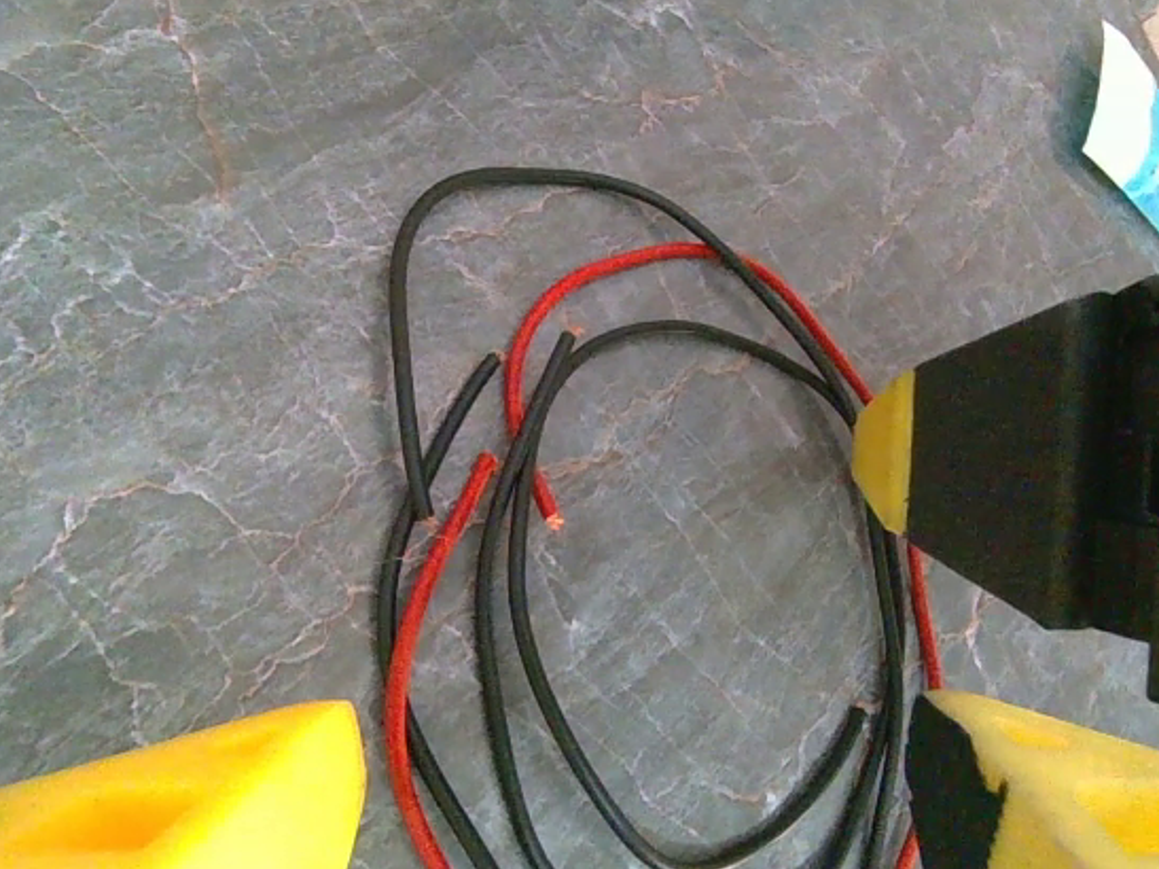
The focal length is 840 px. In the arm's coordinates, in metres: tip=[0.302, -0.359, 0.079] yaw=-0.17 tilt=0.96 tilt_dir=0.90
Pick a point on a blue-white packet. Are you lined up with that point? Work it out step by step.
Blue-white packet: pixel (1147, 147)
Going straight down, the gripper lands at: (429, 739)
Gap right in the image ≈ 0.283 m
Gap up in the image ≈ 0.228 m
Image right, in the arm's axes = (cos(yaw), sin(yaw)) = (cos(-0.17), sin(-0.17)) = (0.986, -0.169)
Image up, in the arm's axes = (-sin(yaw), cos(yaw)) = (0.169, 0.986)
Move = gap right · image right + gap up · image up = 0.283 · (0.986, -0.169) + 0.228 · (0.169, 0.986) = (0.318, 0.177) m
Target = tip + move = (0.302, -0.359) + (0.318, 0.177) = (0.620, -0.182) m
Distance to move = √(0.318² + 0.177²) = 0.364 m
Lined up (within 0.02 m)? 0.364 ≥ 0.02, so no
